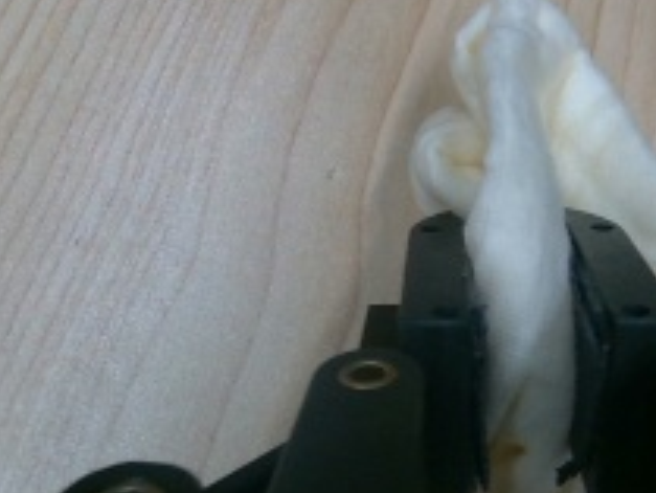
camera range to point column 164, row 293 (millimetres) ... 115
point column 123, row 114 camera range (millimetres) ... 126
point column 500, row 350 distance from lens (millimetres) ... 83
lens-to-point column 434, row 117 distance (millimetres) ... 119
